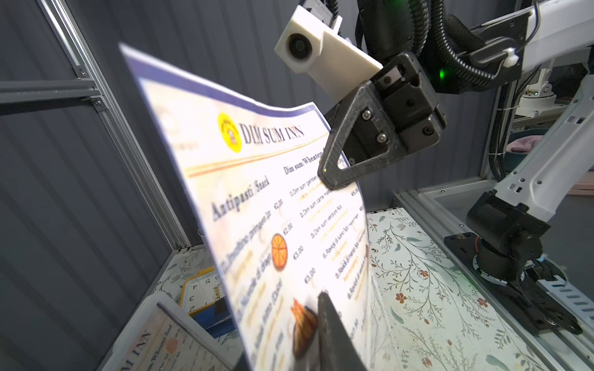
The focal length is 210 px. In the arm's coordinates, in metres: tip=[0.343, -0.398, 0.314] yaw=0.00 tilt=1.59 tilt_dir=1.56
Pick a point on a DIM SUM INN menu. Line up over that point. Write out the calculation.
DIM SUM INN menu: at (285, 229)
Going straight down, the gripper lands at: (297, 302)
Error right in the picture ≈ 0.000 m
Error up in the picture ≈ 0.017 m
Picture right, in the arm's axes = (cos(yaw), sin(yaw)) = (cos(0.00), sin(0.00)) = (1.000, 0.000)
Picture up, in the arm's axes = (-sin(yaw), cos(yaw)) = (0.000, 1.000)
Move = error right · picture right + error up · picture up = 0.000 · (1.000, 0.000) + 0.017 · (0.000, 1.000) = (0.000, 0.017) m
Goal = tip + move = (0.343, -0.398) + (0.000, 0.017) = (0.343, -0.381) m
Distance to move = √(0.000² + 0.017²) = 0.017 m
Lined up already (within 0.02 m)? 0.017 < 0.02, so yes
